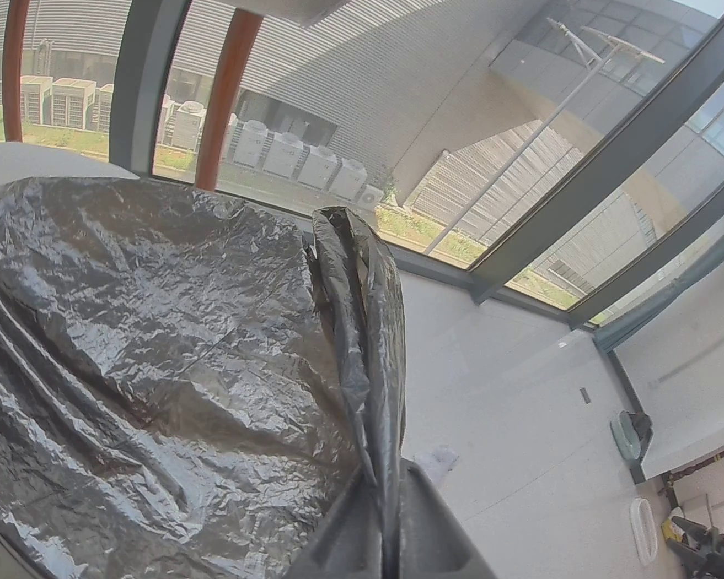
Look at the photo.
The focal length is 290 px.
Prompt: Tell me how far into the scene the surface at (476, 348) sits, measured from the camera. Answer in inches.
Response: 45.7 in.

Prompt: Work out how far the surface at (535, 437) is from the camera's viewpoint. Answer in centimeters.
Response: I'd say 98.3 cm.

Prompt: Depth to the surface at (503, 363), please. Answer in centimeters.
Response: 119.8 cm.

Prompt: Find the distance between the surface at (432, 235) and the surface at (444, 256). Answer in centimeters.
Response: It's about 17.5 cm.

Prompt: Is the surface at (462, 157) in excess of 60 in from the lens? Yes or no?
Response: No.

